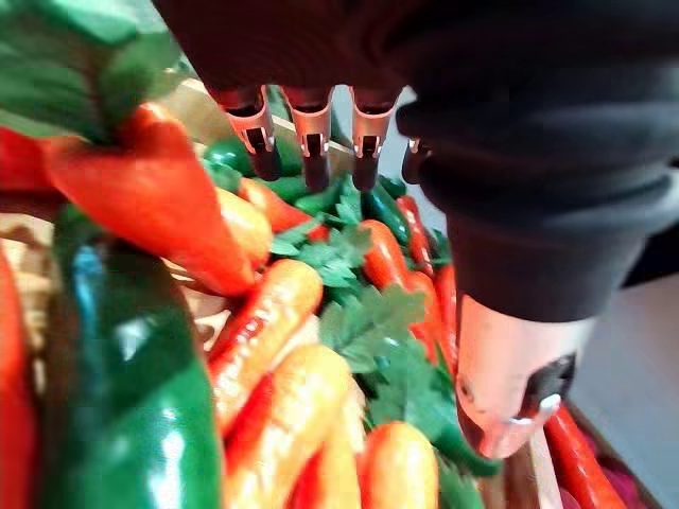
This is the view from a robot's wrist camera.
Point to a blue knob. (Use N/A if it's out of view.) N/A
